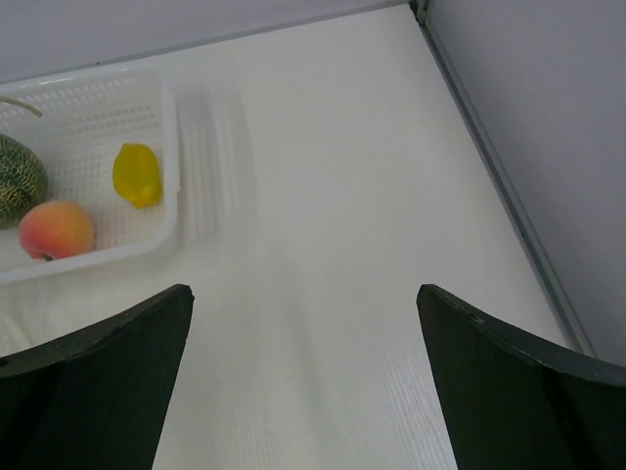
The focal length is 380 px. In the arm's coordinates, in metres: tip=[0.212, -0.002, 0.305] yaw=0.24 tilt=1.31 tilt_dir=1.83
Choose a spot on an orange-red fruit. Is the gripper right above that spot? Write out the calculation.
Orange-red fruit: at (57, 229)
Going straight down, the gripper lands at: (326, 372)
Gap right in the picture ≈ -0.301 m
Gap up in the picture ≈ 0.147 m
Picture right, in the arm's axes = (cos(yaw), sin(yaw)) = (cos(0.24), sin(0.24)) = (0.971, 0.238)
Picture up, in the arm's axes = (-sin(yaw), cos(yaw)) = (-0.238, 0.971)
Move = gap right × picture right + gap up × picture up = -0.301 × (0.971, 0.238) + 0.147 × (-0.238, 0.971) = (-0.327, 0.071) m
New position = tip + move = (0.212, -0.002) + (-0.327, 0.071) = (-0.115, 0.069) m
Length of the move = √((-0.327)² + 0.071²) = 0.335 m
Lined up (within 0.02 m)? 0.335 ≥ 0.02, so no
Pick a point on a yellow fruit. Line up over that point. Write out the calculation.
Yellow fruit: at (135, 166)
Going straight down, the gripper lands at: (326, 372)
Gap right in the picture ≈ -0.234 m
Gap up in the picture ≈ 0.238 m
Picture right, in the arm's axes = (cos(yaw), sin(yaw)) = (cos(0.24), sin(0.24)) = (0.971, 0.238)
Picture up, in the arm's axes = (-sin(yaw), cos(yaw)) = (-0.238, 0.971)
Move = gap right × picture right + gap up × picture up = -0.234 × (0.971, 0.238) + 0.238 × (-0.238, 0.971) = (-0.284, 0.175) m
New position = tip + move = (0.212, -0.002) + (-0.284, 0.175) = (-0.072, 0.173) m
Length of the move = √((-0.284)² + 0.175²) = 0.334 m
Already lined up (within 0.02 m)? 0.334 ≥ 0.02, so no
